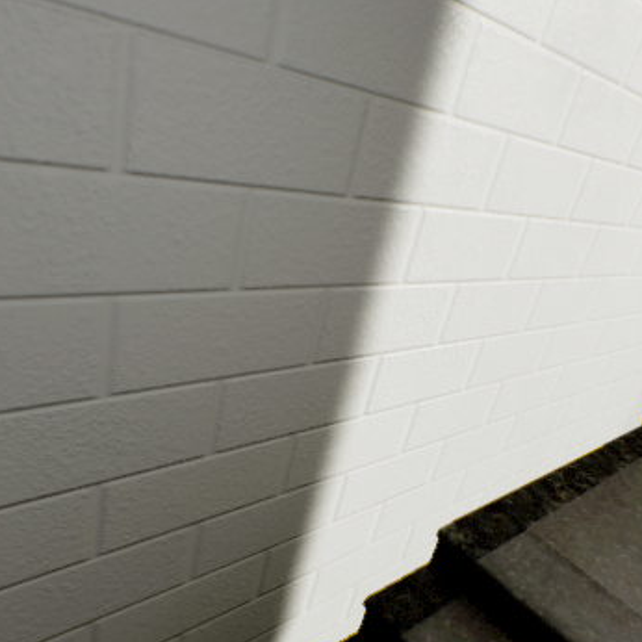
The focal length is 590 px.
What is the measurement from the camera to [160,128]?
831mm

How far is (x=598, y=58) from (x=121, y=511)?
1.37m

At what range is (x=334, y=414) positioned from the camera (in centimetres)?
132

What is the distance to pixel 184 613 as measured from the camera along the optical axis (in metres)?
1.29

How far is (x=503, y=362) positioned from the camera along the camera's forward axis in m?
1.72

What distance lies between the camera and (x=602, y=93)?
4.67ft

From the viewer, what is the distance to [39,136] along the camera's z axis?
75cm

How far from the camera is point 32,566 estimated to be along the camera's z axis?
0.99 meters

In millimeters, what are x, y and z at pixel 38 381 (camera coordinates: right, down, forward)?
(-383, 90, 869)

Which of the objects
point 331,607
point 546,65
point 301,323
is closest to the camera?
point 301,323

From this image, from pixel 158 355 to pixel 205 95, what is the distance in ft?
1.26

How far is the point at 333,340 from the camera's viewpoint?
1.21 metres

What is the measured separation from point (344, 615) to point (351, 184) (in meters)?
1.38

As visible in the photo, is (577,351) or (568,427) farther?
(568,427)

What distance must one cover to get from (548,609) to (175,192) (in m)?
1.62

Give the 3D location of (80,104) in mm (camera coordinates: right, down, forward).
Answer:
(-270, -242, 765)

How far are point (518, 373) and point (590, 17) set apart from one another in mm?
969

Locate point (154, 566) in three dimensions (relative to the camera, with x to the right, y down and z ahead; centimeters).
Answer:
(-32, 49, 117)

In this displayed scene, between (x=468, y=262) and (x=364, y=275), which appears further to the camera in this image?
(x=468, y=262)

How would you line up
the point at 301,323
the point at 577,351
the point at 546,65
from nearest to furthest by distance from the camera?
1. the point at 301,323
2. the point at 546,65
3. the point at 577,351

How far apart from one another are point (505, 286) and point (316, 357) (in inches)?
24.4

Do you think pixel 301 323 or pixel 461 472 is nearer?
pixel 301 323

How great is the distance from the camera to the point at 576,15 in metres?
1.24
